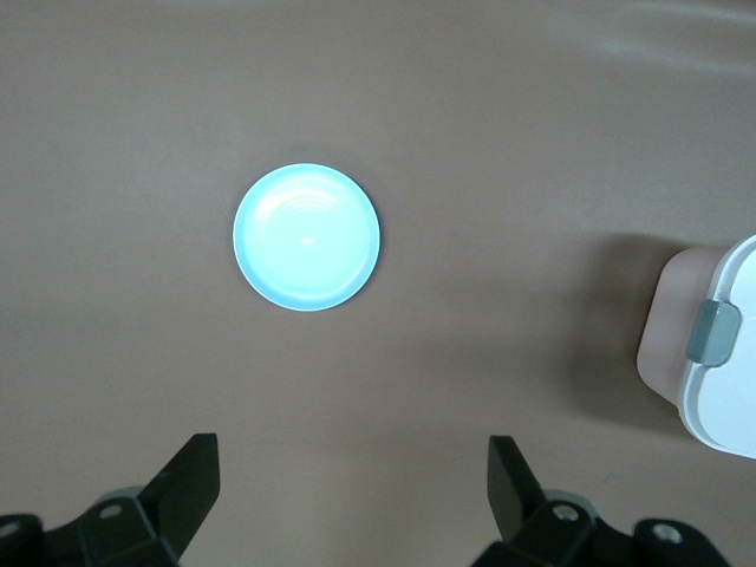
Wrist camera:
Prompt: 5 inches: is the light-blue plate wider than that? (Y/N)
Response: Y.

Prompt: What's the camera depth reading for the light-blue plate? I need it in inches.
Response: Roughly 23.2 inches.

